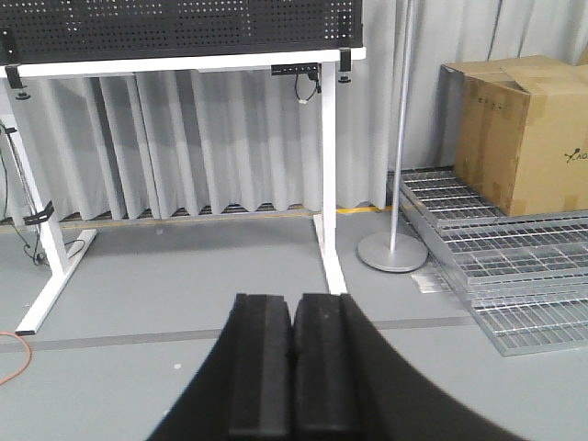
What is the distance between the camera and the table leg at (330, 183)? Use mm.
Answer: 1692 millimetres from the camera.
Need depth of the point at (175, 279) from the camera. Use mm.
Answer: Roughly 1795 millimetres from the viewpoint.
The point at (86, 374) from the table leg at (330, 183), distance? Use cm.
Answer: ~101 centimetres
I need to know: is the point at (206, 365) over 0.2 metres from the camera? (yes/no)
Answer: no
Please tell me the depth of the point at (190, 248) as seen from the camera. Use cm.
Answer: Looks like 201 centimetres.
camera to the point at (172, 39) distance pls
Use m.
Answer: It's roughly 1.23 metres from the lens.
